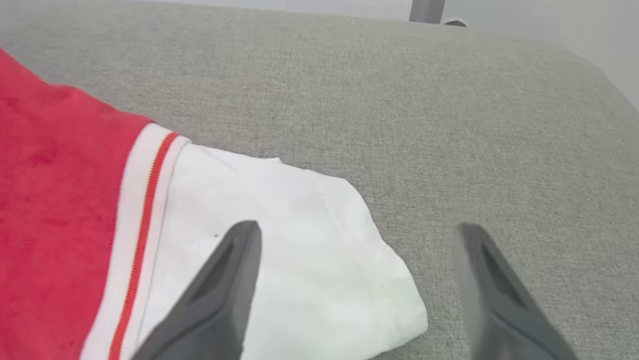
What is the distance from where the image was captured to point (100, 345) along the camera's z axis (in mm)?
180

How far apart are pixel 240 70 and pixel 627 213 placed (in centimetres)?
28.4

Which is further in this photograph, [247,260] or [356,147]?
[356,147]

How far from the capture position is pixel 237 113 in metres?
0.333

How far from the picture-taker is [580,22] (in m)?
0.649

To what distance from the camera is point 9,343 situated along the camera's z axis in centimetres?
18.0

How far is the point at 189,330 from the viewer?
0.262 ft

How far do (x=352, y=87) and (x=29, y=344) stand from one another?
27.1cm

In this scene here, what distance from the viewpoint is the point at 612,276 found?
0.245 meters

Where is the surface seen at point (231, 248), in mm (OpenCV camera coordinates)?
(-17, 14, 99)

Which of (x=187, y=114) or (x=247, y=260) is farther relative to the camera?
(x=187, y=114)

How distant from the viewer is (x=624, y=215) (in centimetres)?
28.2

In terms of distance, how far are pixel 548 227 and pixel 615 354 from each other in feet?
0.259

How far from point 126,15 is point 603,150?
0.397 metres

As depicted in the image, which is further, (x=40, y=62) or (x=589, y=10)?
(x=589, y=10)

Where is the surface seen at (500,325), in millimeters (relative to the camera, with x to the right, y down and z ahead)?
(31, 25, 80)

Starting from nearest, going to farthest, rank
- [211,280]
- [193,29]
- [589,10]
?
[211,280]
[193,29]
[589,10]

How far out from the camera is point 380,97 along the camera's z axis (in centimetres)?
36.8

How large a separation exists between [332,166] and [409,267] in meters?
0.087

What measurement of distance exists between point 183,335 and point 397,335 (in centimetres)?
13.7

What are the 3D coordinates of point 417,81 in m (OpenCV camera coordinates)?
(0.080, -0.080, 0.391)

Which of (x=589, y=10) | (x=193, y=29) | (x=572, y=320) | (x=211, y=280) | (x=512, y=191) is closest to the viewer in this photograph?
(x=211, y=280)

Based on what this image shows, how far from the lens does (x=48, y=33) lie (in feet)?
1.286
